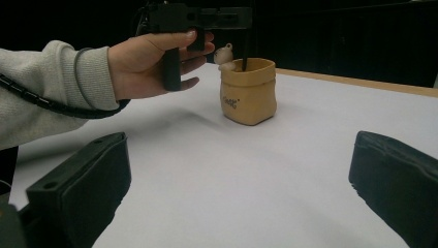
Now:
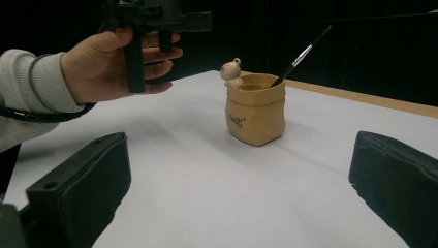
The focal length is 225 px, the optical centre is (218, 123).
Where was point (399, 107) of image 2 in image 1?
[382, 88]
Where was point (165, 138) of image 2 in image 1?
[163, 124]
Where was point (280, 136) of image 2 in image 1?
[272, 116]
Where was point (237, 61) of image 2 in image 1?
[229, 46]
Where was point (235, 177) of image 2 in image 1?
[231, 153]
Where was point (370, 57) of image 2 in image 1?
[357, 46]
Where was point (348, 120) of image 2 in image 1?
[335, 100]
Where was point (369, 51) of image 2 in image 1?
[356, 40]
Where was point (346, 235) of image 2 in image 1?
[333, 193]
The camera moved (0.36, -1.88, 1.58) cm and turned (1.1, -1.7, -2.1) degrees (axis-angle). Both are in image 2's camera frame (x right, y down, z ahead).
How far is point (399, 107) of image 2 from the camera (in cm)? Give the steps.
In image 1: (382, 88)
Lens distortion: small
Without the rotation = (382, 88) rotated by (-1.1, 1.7, 2.1) degrees = (393, 98)
Parallax in y = 98 - 107 = -9 px, too small to triangulate
Depth ≈ 38.1 cm
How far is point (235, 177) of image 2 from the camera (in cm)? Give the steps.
In image 1: (231, 153)
Lens distortion: small
Without the rotation = (231, 153) rotated by (-1.1, 1.7, 2.1) degrees = (237, 158)
Parallax in y = 158 - 177 = -19 px
Pixels from centre = 158 - 123 = 35 px
Depth = (focal length * move down - pixels from centre * move ahead) / parallax = (225 * (-1.88) - 35 * 1.58) / (-19) = (-423 - 55.3) / (-19) = -478.3 / (-19) = 25.2 cm
